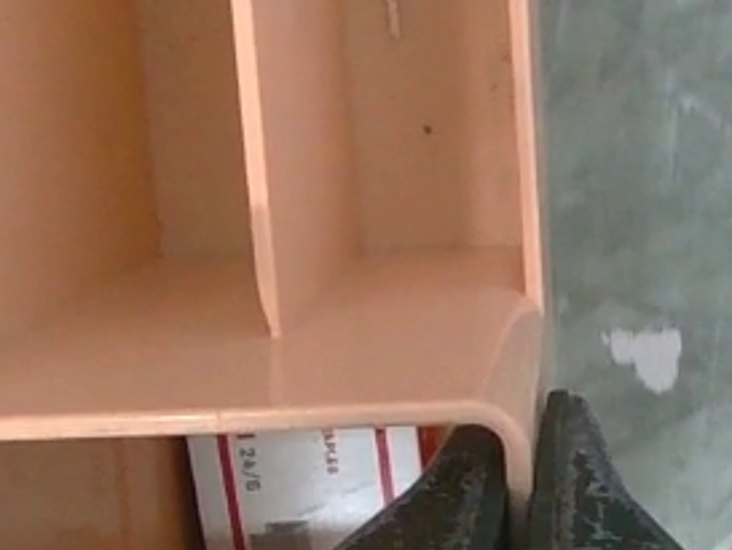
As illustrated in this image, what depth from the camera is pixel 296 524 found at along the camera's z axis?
183mm

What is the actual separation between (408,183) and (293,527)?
0.057m

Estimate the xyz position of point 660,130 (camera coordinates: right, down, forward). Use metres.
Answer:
(0.049, -0.024, 0.185)

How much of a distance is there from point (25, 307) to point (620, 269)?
9.2cm

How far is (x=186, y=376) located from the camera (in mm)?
134

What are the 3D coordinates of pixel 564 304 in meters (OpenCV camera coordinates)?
(0.034, 0.005, 0.194)

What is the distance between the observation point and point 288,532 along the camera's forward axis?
18.4cm

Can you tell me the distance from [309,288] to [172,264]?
40 mm

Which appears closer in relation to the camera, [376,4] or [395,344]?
[395,344]

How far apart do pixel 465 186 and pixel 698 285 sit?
4.3 centimetres

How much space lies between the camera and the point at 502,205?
0.614ft

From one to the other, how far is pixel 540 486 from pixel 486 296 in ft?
0.176

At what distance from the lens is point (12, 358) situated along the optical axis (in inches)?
5.83

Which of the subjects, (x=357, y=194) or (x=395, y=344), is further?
(x=357, y=194)

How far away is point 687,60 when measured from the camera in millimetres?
182

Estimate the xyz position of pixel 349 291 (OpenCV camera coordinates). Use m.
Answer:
(-0.001, 0.002, 0.167)

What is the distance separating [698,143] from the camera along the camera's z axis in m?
0.184

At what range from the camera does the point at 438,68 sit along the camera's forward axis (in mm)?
185

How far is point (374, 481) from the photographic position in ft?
0.580

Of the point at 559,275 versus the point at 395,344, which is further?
the point at 559,275
